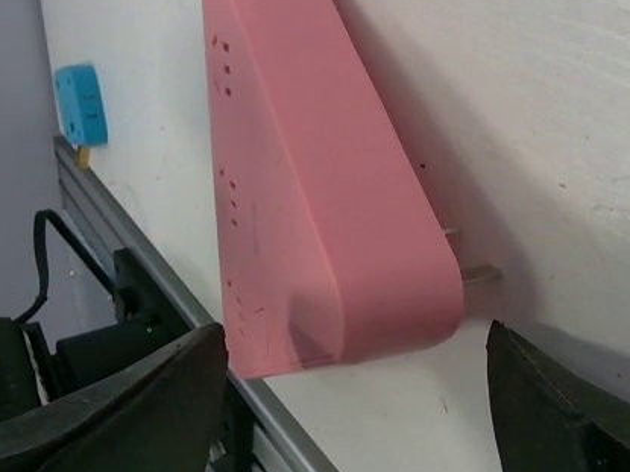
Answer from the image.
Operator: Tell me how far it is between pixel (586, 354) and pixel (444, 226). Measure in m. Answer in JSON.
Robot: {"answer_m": 0.052}
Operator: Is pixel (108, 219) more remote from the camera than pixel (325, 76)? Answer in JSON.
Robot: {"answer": true}
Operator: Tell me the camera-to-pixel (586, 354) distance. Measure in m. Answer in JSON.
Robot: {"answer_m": 0.129}
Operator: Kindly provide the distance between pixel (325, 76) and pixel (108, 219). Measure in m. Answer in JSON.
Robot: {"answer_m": 0.369}
